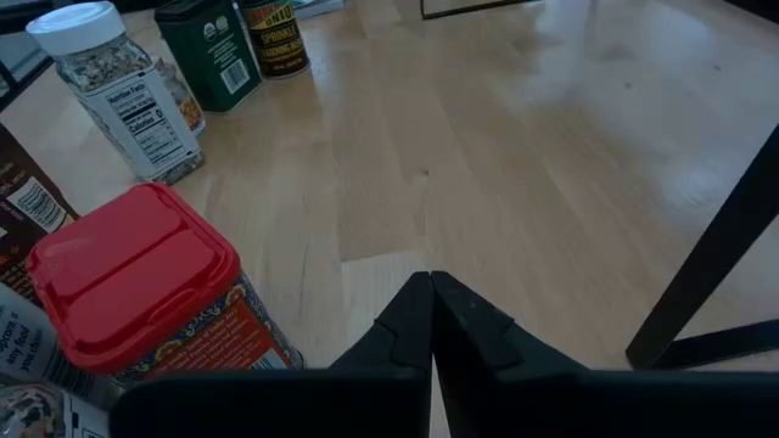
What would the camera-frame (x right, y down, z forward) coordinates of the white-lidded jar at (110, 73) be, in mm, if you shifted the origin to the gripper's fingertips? -171, -102, 114
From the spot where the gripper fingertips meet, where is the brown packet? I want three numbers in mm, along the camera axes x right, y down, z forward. -189, -22, 87
